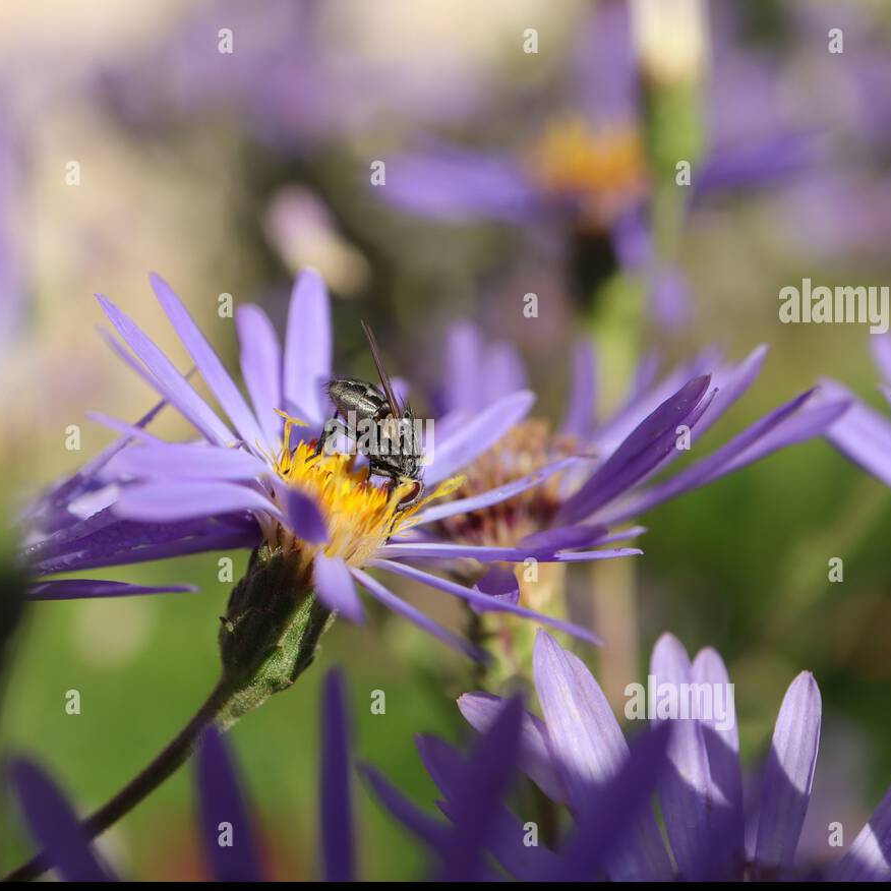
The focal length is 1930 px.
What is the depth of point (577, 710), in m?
0.096
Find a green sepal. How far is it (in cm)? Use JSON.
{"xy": [269, 632], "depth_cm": 10.7}
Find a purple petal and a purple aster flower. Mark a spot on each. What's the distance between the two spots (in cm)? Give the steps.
Purple petal: pixel (494, 552), depth ≈ 10.6 cm
Purple aster flower: pixel (710, 779), depth ≈ 10.0 cm
Offset in the image plane ≈ 1.6 cm
Depth offset = 10.6 − 10.0 = 0.6 cm
Total distance = √(offset in the image plane² + depth offset²) = √(1.6² + 0.6²) = 1.7 cm
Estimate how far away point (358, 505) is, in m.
0.119
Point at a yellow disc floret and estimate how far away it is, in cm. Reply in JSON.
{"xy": [345, 500], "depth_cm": 11.9}
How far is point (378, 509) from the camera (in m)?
0.120
